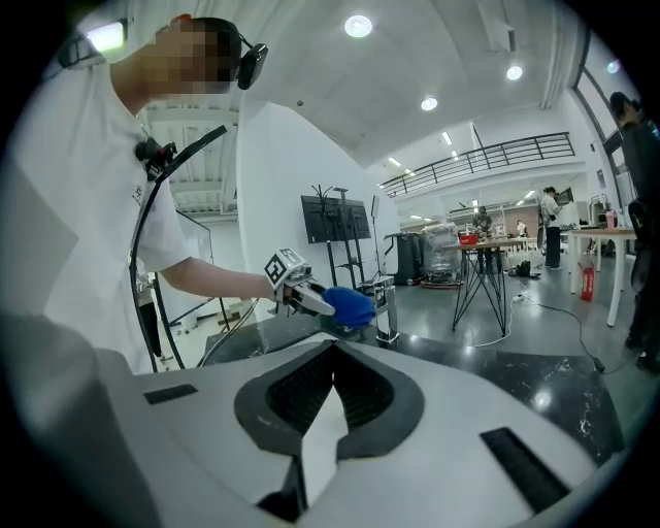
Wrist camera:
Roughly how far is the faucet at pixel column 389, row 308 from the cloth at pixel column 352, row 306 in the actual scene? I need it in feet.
0.4 feet
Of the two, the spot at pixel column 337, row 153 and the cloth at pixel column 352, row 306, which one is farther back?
The spot at pixel column 337, row 153
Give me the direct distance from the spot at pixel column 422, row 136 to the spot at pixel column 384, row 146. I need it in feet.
5.1 feet
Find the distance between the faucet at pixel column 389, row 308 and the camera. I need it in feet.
1.2 feet
